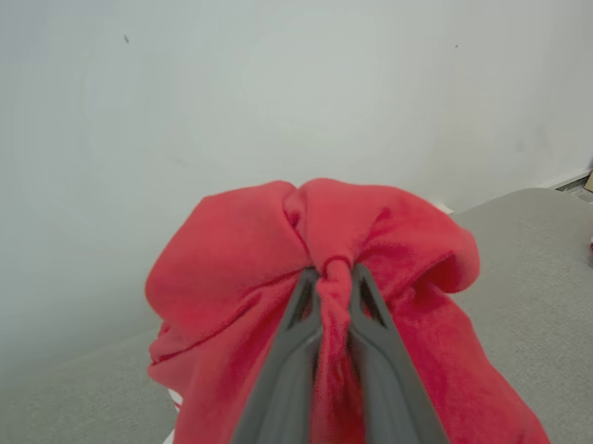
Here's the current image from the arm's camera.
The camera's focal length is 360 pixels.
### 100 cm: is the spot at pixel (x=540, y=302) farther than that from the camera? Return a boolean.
False

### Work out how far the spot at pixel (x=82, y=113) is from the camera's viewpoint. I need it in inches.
18.5 in.

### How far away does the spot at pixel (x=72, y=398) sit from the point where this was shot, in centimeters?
33.4 cm.

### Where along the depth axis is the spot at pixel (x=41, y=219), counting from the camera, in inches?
20.0 in.

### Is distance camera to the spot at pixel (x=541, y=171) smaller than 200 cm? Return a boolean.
True

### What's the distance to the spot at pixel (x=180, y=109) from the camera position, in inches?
20.4 in.

